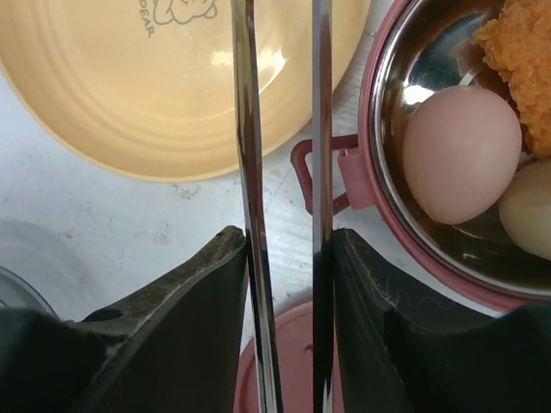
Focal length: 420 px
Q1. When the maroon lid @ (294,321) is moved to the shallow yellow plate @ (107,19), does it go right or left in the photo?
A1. Left

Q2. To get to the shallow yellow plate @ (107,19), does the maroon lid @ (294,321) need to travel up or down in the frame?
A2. Up

